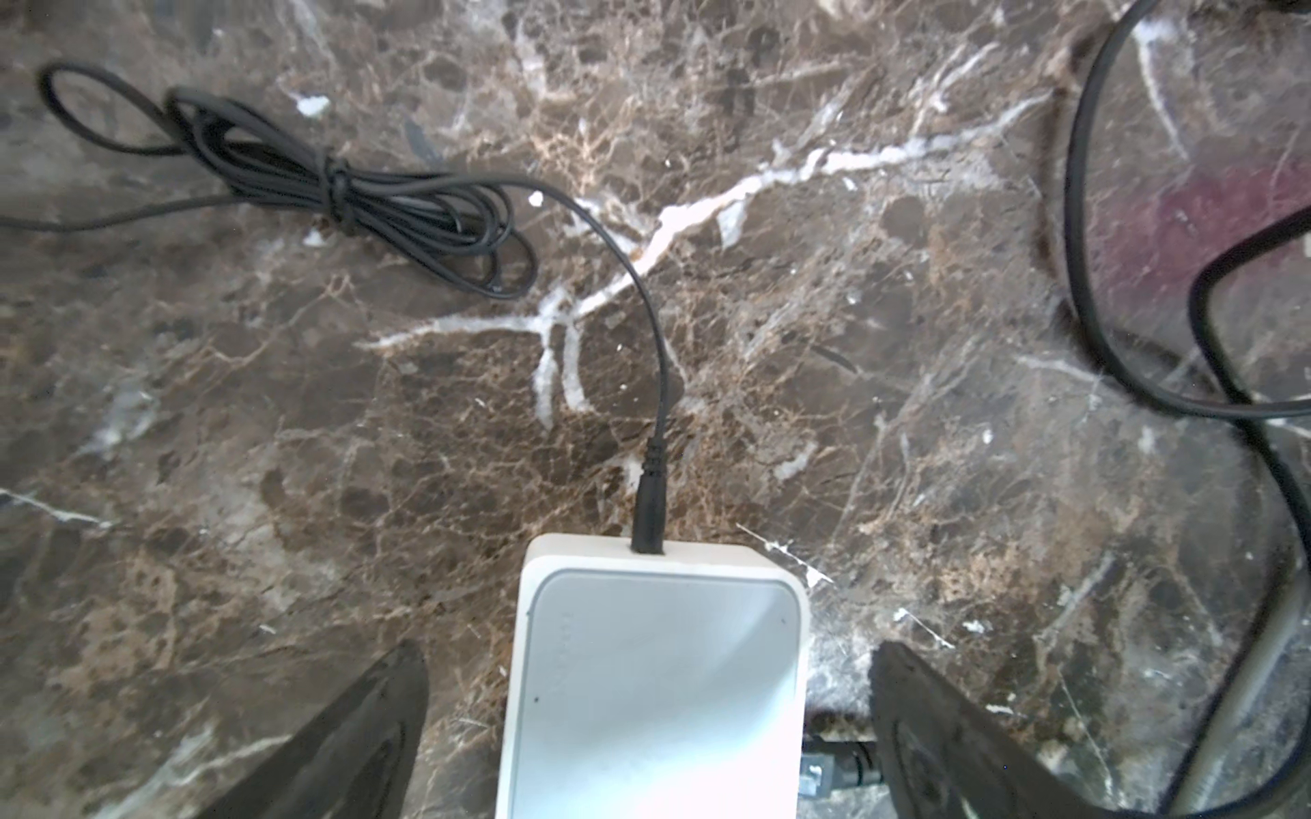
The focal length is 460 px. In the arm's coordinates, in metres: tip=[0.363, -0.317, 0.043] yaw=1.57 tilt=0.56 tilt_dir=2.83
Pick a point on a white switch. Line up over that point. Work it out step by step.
White switch: pixel (653, 681)
Spot straight below the gripper: (640, 662)
Error right in the picture ≈ 0.003 m
Error up in the picture ≈ -0.004 m
Picture right, in the arm's axes = (cos(yaw), sin(yaw)) = (cos(1.57), sin(1.57)) = (0.001, 1.000)
Picture up, in the arm's axes = (-sin(yaw), cos(yaw)) = (-1.000, 0.001)
Move = error right · picture right + error up · picture up = 0.003 · (0.001, 1.000) + (-0.004) · (-1.000, 0.001) = (0.004, 0.003) m
Goal = tip + move = (0.363, -0.317) + (0.004, 0.003) = (0.367, -0.314) m
Length of the move = √(0.004² + 0.003²) = 0.005 m
Lined up already (within 0.02 m)? 0.005 < 0.02, so yes
